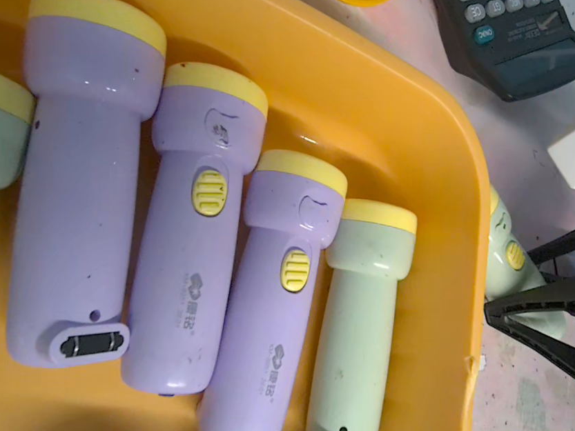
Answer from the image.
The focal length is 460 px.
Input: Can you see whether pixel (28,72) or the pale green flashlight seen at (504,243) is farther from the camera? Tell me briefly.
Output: the pale green flashlight seen at (504,243)
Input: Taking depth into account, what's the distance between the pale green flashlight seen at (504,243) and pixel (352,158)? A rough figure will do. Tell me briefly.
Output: 4 inches
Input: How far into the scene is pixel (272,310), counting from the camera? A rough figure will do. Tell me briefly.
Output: Maybe 8 inches.
